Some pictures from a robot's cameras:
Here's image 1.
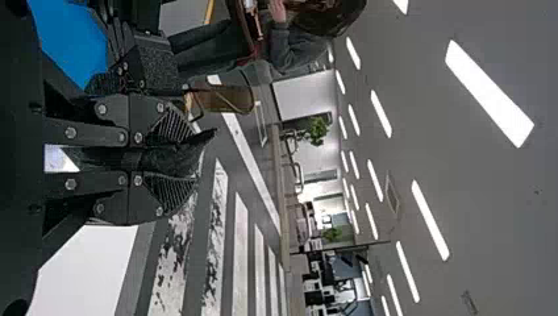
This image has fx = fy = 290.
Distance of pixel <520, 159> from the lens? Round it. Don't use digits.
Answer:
two hundred thirty-four centimetres
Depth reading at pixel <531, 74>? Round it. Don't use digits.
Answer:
two hundred eight centimetres
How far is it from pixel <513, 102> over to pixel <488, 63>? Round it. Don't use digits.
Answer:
forty-five centimetres
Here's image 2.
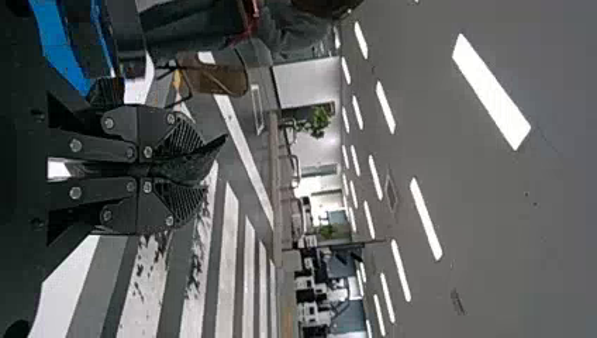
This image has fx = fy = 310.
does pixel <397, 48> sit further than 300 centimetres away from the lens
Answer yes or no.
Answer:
yes
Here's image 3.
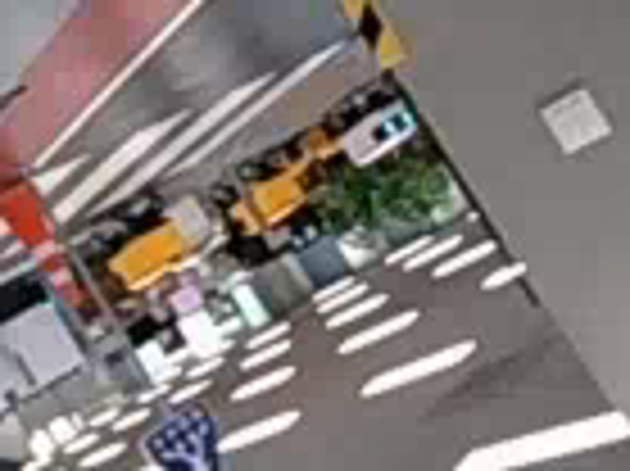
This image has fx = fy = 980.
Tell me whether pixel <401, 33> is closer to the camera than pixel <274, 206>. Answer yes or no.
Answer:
yes
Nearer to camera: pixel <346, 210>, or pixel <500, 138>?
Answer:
pixel <500, 138>
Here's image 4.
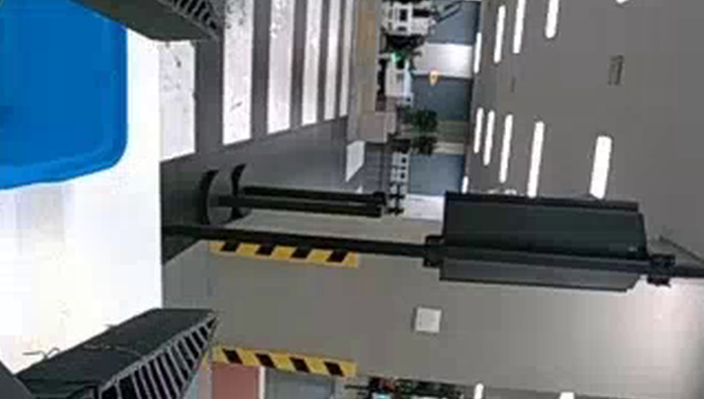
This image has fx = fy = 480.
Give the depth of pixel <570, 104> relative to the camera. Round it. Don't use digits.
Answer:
five hundred four centimetres
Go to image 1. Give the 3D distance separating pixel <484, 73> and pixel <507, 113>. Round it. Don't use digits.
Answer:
forty-five centimetres
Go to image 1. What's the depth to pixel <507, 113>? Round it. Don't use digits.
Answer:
two hundred thirty-seven centimetres
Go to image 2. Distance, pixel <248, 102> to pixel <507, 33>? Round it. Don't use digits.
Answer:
four hundred sixty-nine centimetres
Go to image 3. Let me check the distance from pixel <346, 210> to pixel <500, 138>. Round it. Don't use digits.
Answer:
six hundred sixty-eight centimetres
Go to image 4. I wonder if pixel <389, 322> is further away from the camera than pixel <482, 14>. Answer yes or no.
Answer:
no
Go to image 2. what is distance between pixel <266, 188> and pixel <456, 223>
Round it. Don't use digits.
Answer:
four hundred forty-five centimetres
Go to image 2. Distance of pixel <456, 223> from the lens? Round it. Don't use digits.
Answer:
three hundred fifty-seven centimetres
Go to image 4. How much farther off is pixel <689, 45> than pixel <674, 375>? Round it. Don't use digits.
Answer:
forty-two centimetres
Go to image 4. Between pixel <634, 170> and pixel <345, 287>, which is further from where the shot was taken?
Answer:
pixel <634, 170>
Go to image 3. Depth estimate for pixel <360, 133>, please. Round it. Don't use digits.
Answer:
nine hundred thirteen centimetres
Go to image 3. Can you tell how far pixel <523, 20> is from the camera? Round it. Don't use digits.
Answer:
two hundred thirty-five centimetres
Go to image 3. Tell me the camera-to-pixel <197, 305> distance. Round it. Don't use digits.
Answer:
eight hundred forty-nine centimetres
